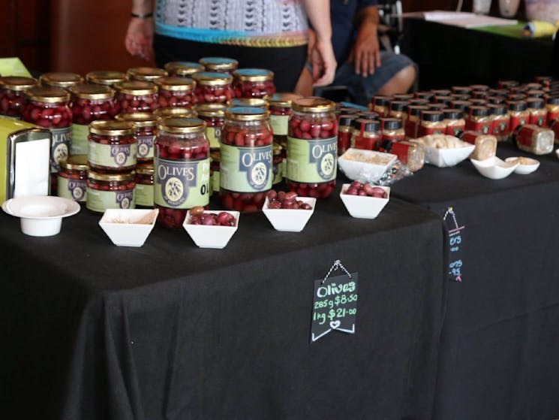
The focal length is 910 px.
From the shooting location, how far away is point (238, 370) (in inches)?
53.1

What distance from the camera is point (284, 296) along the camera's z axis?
1.38m

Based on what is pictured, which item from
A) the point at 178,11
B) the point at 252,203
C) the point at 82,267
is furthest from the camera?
the point at 178,11

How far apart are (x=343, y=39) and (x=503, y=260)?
7.11 feet

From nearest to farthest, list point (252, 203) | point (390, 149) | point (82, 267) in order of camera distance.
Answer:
point (82, 267) < point (252, 203) < point (390, 149)

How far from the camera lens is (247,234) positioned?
4.73ft

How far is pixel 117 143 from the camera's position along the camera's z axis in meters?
1.46

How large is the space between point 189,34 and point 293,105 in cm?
79

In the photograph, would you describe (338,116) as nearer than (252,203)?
No

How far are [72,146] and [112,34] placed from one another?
242 centimetres

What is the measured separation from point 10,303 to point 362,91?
276 centimetres

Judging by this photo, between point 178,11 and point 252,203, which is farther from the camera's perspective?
point 178,11

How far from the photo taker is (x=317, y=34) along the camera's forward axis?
238 centimetres

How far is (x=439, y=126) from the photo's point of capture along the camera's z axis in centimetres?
201

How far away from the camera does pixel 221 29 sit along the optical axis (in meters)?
2.28

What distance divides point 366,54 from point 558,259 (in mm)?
1990

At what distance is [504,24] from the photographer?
4.11m

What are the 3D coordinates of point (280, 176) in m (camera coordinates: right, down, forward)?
(0.00, -0.06, 1.73)

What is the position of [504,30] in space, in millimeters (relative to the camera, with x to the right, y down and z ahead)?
(981, -781, 3963)

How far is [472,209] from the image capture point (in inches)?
68.0

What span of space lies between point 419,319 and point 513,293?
35 cm

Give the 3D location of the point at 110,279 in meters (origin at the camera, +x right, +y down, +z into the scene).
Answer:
(-0.23, 0.09, 1.23)

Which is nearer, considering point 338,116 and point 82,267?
point 82,267
